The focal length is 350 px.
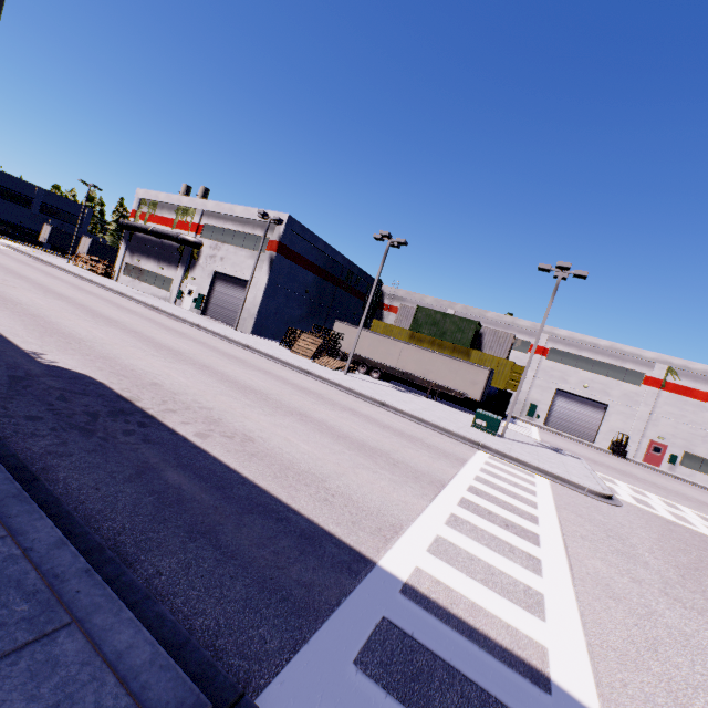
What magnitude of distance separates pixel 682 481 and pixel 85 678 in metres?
44.0

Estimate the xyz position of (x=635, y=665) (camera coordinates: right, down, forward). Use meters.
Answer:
(3.88, 4.29, 4.88)

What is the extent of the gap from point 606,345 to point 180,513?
44.3 metres

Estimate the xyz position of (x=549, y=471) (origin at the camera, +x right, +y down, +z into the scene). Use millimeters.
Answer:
(8209, 4953, 14883)

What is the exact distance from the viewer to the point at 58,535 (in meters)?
3.46

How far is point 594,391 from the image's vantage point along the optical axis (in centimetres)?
3809

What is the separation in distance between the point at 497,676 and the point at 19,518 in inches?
208

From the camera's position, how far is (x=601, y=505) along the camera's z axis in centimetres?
1328

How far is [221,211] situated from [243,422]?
31.0 m

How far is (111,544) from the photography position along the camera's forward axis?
394cm

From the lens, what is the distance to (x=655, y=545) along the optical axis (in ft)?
34.5

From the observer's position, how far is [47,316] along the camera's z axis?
13.5m

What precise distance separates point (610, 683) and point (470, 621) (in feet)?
5.76

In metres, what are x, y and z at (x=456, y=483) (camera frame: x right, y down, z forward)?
(2.91, 3.69, 10.05)

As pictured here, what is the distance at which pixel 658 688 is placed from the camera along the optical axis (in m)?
4.58

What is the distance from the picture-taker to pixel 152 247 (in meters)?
39.0

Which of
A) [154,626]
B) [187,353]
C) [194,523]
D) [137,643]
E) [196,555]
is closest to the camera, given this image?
[137,643]

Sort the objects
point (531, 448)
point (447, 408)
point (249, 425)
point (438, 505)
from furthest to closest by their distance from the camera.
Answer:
point (447, 408)
point (531, 448)
point (249, 425)
point (438, 505)

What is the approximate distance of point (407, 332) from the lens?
36812 mm

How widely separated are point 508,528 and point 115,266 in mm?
47832

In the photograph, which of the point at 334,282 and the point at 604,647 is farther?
the point at 334,282

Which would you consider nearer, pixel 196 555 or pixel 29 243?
pixel 196 555

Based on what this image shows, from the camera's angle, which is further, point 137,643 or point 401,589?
point 401,589
